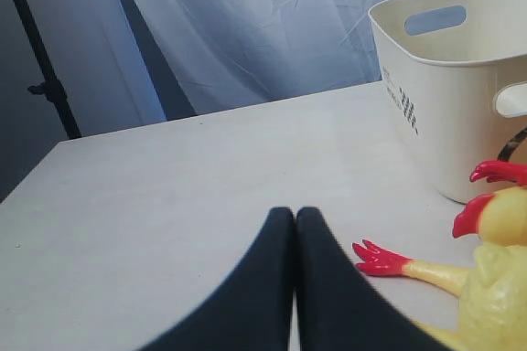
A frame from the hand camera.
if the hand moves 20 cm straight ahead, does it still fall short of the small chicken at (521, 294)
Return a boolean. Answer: false
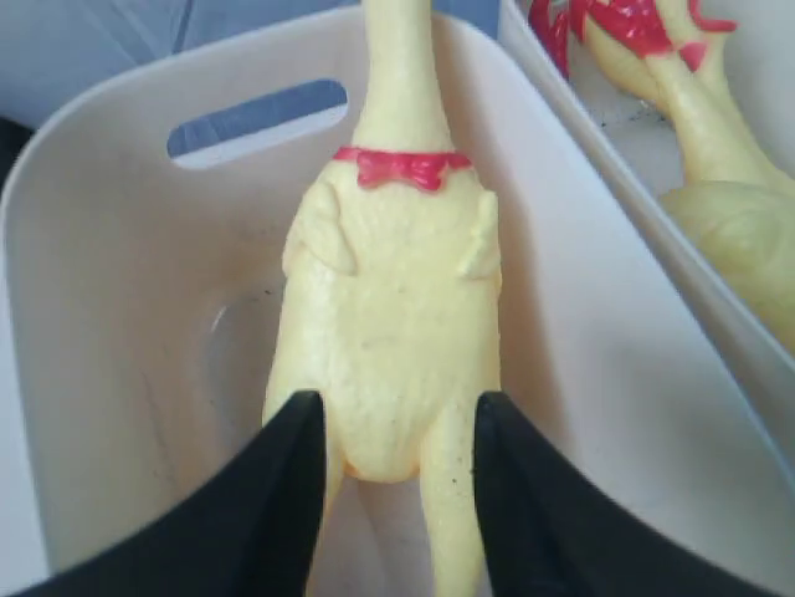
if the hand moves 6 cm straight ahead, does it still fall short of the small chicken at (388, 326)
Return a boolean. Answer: true
